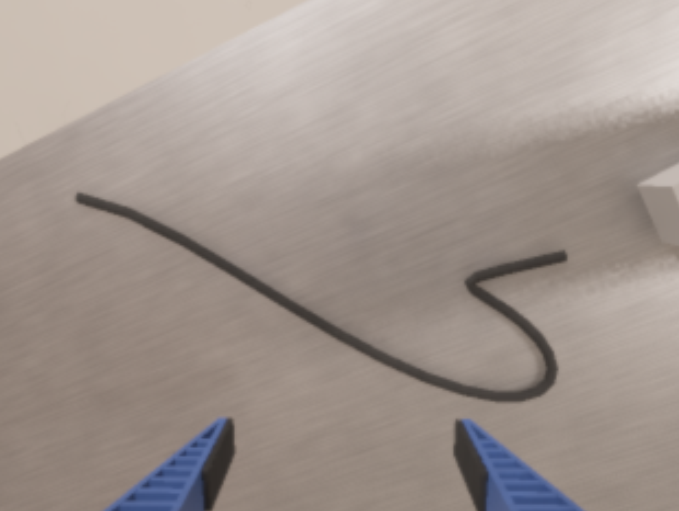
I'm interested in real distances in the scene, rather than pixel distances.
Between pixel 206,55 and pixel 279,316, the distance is 5.3in.
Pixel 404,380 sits 10.9in from the camera.
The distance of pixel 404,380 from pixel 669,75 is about 7.6in.
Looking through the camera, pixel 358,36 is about 9.9in away.
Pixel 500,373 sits 10.7in from the camera.
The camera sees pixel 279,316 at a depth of 10.8in.
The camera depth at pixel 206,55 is 10.1in.
